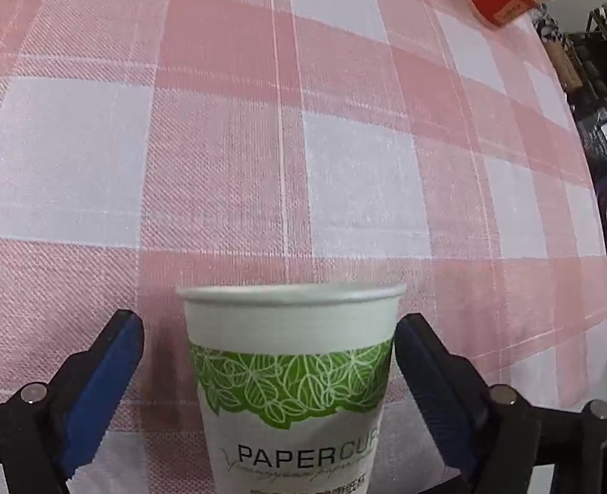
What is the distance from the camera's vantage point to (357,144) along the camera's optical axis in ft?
0.744

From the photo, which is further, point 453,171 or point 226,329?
point 453,171

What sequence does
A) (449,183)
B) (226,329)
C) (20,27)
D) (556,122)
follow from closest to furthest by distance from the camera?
1. (226,329)
2. (20,27)
3. (449,183)
4. (556,122)

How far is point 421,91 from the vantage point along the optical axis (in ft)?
0.889

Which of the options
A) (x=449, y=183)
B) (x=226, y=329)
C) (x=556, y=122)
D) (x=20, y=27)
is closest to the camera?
(x=226, y=329)

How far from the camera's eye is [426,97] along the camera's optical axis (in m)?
0.272

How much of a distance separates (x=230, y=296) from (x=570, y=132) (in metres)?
0.540

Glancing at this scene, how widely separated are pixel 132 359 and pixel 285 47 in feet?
0.664

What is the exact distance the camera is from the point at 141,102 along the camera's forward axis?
17.1 centimetres

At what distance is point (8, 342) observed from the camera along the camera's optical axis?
0.401ft

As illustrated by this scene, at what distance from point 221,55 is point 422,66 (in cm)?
17.5

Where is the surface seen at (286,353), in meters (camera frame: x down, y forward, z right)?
(0.028, 0.096, -0.004)

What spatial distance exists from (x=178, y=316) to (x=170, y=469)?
72mm

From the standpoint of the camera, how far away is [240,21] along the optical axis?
0.210 meters

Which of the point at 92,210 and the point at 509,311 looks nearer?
the point at 92,210

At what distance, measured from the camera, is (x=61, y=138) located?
149 millimetres

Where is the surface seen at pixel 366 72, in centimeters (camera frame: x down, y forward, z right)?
(-12.3, 24.8, 4.7)

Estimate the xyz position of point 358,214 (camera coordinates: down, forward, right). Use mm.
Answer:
(-18, 215, 31)

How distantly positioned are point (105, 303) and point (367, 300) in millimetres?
112

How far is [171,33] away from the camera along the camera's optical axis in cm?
18.6

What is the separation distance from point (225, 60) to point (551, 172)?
358 millimetres

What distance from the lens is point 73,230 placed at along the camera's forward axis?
0.146 meters

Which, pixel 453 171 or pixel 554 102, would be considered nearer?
pixel 453 171
